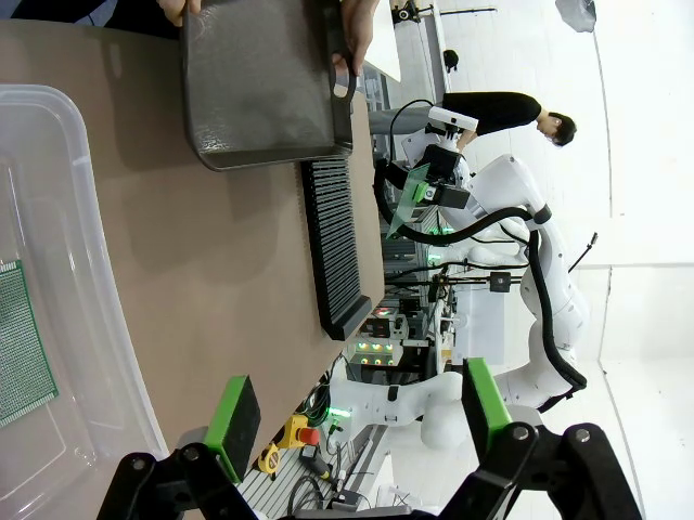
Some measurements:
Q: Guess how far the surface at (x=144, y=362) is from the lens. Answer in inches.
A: It's 14.5 inches away.
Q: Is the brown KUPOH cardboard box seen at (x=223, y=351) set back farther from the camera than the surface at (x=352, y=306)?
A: I can't answer that: there isn't a brown KUPOH cardboard box in the photo.
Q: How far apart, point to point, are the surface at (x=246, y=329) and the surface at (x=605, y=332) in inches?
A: 196.2 inches or so.
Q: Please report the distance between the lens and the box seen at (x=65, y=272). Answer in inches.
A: About 9.4 inches.
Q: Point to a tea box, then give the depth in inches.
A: No tea box in view, so I can't say.
